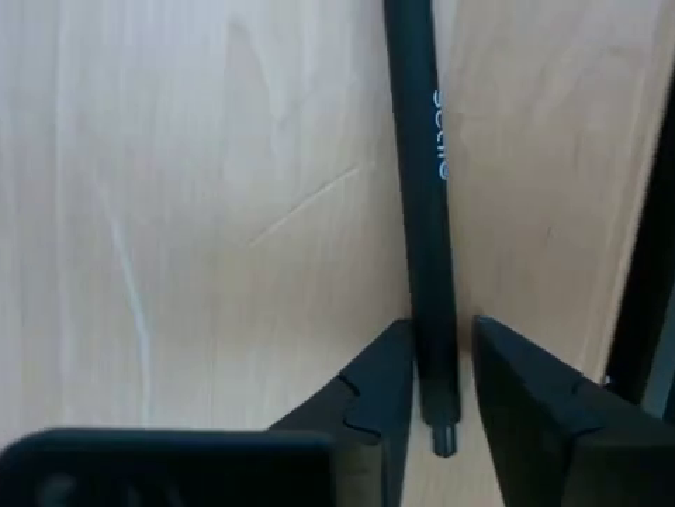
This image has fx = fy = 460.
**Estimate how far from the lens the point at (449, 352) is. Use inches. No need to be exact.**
3 inches

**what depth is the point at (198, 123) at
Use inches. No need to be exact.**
4 inches

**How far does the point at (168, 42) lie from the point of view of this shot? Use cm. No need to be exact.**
9 centimeters

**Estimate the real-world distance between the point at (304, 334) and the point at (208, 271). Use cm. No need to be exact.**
2 centimeters

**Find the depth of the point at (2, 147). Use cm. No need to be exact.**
10 centimeters

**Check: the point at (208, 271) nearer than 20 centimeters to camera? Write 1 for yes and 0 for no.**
1

